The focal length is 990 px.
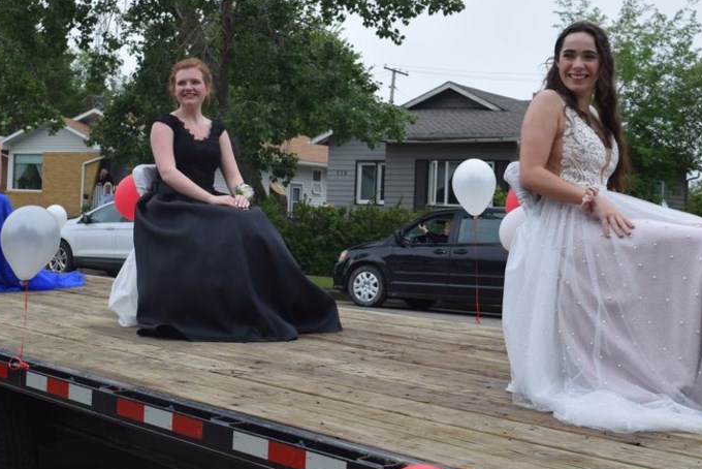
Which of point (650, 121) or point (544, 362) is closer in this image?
point (544, 362)

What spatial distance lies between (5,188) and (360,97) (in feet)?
86.4

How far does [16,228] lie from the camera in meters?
5.27

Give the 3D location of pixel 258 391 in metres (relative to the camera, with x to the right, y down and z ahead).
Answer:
(-0.34, 0.57, 3.65)

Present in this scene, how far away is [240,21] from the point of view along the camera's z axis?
64.8 ft

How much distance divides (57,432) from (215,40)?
1648 cm

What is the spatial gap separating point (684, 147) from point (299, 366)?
23992 mm

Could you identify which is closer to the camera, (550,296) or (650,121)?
(550,296)

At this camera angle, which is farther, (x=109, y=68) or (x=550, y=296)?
(x=109, y=68)

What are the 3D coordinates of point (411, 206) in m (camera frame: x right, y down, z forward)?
(1.84, -0.87, 30.26)

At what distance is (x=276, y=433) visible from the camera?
2956 millimetres

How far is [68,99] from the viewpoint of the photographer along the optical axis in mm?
71336

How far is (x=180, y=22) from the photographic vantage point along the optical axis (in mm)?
20968

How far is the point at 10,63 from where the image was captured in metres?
20.4

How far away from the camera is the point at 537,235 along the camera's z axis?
4018 millimetres

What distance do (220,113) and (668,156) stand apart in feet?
40.0

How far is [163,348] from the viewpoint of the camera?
189 inches

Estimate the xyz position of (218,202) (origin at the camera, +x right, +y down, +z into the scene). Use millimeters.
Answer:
(-775, -184, 5762)

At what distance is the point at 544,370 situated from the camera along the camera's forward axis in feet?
11.9

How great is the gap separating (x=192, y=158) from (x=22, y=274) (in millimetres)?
1267

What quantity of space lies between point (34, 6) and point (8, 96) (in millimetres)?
2060

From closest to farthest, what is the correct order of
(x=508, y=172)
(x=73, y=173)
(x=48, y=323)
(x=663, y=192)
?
1. (x=508, y=172)
2. (x=48, y=323)
3. (x=663, y=192)
4. (x=73, y=173)

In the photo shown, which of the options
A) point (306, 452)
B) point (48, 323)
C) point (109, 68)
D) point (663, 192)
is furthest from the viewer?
point (663, 192)
